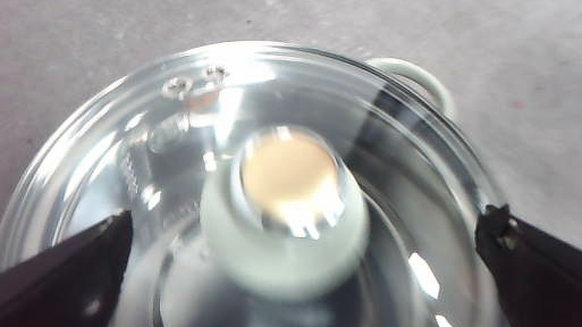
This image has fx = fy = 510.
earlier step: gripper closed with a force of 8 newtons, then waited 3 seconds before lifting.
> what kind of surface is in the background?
it's a plain grey surface with a slightly speckled look.
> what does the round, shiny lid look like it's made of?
shiny metal, maybe with some glass
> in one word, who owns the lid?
unknown
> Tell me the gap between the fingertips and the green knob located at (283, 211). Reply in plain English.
The fingertips are 68 mm from the green knob located at (283, 211).
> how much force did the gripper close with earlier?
it closed with a force of 8 newtons.
